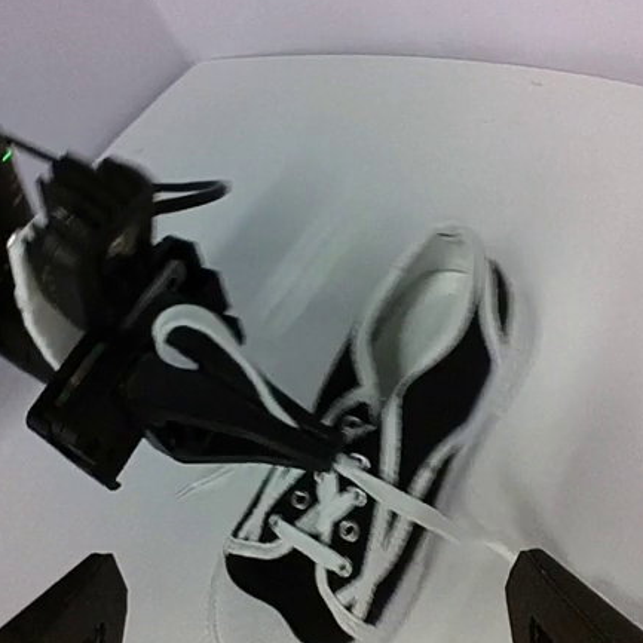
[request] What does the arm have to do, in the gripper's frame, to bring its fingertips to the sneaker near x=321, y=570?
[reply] right: 0.3 cm / down: 9.0 cm / forward: 7.0 cm
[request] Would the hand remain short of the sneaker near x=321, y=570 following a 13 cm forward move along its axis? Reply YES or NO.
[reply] NO
